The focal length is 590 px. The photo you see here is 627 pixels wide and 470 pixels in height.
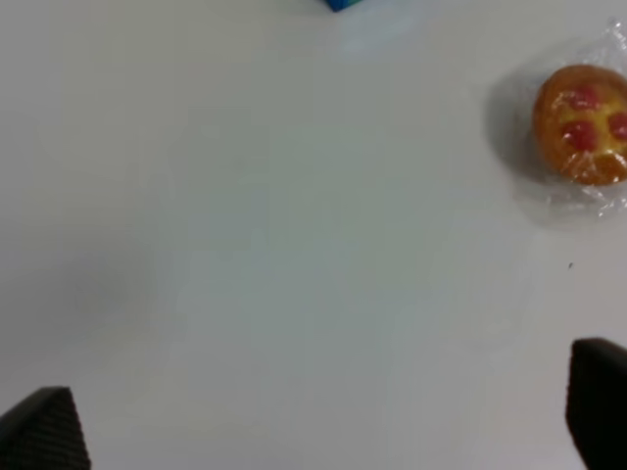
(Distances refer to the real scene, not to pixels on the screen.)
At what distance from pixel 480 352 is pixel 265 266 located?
13.7 centimetres

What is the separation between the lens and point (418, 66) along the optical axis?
41.0 cm

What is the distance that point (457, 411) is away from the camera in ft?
1.113

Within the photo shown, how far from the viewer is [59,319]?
0.334 meters

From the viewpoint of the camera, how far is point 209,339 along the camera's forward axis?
13.33 inches

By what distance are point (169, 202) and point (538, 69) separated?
26.8 centimetres

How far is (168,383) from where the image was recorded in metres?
0.329

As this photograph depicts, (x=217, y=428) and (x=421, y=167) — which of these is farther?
(x=421, y=167)

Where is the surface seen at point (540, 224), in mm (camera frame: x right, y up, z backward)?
(141, 9, -381)

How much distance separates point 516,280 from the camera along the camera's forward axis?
14.46 inches

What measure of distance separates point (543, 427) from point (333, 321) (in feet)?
0.436

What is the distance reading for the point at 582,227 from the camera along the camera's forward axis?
0.383 metres

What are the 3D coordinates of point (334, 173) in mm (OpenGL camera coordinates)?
(10, 42, -379)

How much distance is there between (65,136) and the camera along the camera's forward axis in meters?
0.369

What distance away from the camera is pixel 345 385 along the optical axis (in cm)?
33.8

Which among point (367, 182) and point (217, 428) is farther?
point (367, 182)

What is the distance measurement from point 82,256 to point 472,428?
0.244 metres

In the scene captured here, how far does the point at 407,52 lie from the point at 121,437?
0.992ft

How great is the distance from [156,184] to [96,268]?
61mm

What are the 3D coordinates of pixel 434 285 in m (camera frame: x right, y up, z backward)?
(0.070, -0.028, -0.361)

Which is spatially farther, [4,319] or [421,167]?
[421,167]
